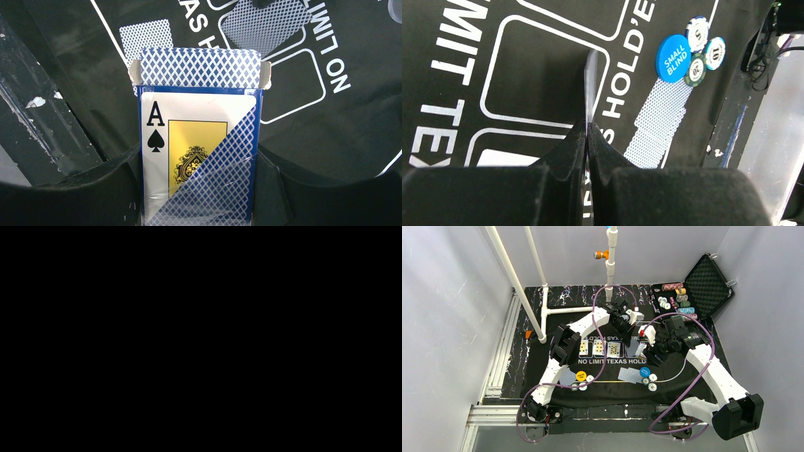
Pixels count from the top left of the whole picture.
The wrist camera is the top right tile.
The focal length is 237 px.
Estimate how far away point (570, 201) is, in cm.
5.3
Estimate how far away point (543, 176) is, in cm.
3.5
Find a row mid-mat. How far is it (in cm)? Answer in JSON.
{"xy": [532, 73], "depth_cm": 16.9}
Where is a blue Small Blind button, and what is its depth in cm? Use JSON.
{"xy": [672, 58], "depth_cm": 24.1}
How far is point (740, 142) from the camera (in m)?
0.398
